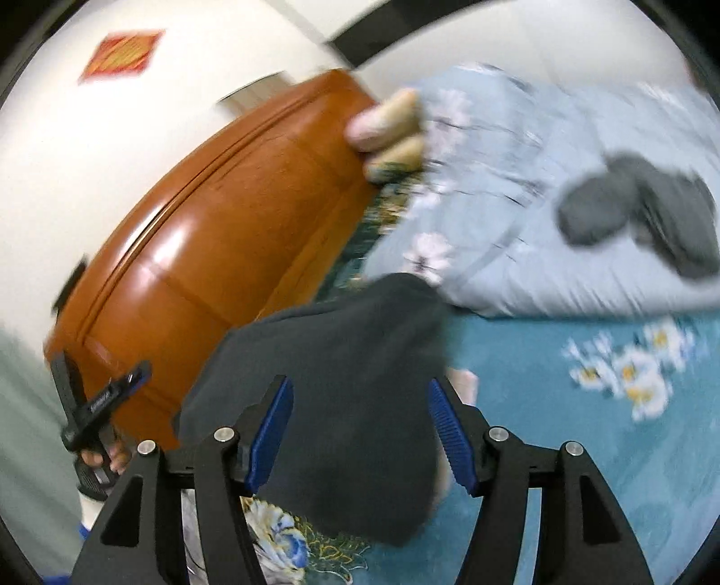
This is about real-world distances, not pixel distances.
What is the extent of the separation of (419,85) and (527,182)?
518 millimetres

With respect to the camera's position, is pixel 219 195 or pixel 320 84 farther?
pixel 320 84

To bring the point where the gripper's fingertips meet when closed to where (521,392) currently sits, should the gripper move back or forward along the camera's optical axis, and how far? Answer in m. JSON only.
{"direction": "forward", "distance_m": 0.189}

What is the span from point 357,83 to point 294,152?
2.170 ft

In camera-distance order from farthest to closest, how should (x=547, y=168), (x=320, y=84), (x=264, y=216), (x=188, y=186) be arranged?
(x=320, y=84) → (x=264, y=216) → (x=188, y=186) → (x=547, y=168)

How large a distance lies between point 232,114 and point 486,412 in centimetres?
120.1

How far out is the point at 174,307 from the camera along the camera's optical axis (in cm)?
58.6

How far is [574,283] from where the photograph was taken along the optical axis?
0.315 metres

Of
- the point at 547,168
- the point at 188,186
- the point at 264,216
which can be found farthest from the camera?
the point at 264,216

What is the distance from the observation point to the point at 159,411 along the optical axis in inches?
20.65

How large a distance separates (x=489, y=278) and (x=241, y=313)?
619 millimetres

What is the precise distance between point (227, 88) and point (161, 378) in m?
1.076

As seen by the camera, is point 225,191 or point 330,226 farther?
point 330,226

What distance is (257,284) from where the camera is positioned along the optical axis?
0.751 m

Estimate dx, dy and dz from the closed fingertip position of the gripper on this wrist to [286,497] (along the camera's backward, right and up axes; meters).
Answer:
(-0.046, -0.059, -0.116)

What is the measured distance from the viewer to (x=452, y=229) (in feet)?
1.697

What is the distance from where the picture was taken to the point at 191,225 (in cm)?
62.2

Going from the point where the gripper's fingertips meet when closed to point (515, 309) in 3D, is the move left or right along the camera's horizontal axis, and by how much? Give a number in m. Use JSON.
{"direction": "right", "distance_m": 0.237}

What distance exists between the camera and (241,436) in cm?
7.0

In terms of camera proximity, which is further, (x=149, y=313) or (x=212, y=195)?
(x=212, y=195)

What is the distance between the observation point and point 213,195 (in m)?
0.660

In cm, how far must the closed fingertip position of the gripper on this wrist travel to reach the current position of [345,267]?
73.5

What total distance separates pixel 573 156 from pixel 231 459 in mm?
794

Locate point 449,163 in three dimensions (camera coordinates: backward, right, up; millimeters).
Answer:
(-647, 239, 379)

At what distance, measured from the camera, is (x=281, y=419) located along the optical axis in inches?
3.64

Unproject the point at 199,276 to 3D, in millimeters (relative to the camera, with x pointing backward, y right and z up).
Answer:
(-635, -421, 75)

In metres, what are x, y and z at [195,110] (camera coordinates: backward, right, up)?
(-0.703, -0.611, 0.722)
